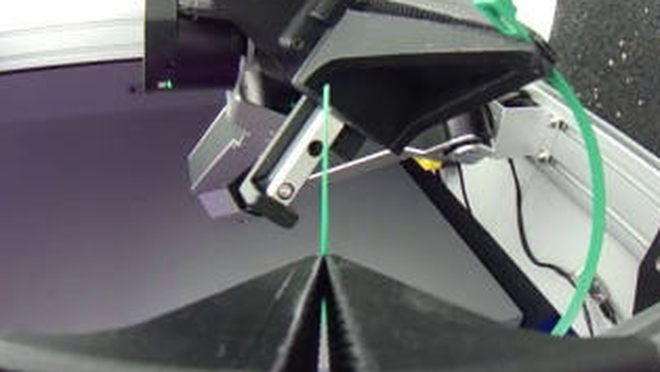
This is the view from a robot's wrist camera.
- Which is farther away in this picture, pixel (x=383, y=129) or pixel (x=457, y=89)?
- The farther one is pixel (x=383, y=129).
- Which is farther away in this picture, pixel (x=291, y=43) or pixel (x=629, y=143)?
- The farther one is pixel (x=629, y=143).
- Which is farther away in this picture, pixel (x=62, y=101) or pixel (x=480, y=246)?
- The farther one is pixel (x=62, y=101).
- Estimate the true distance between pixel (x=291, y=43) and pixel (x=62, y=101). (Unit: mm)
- Best guess: 2979 millimetres.
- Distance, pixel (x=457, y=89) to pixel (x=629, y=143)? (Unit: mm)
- About 325 millimetres apart.
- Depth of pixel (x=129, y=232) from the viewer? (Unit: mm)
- Roughly 1865 millimetres.
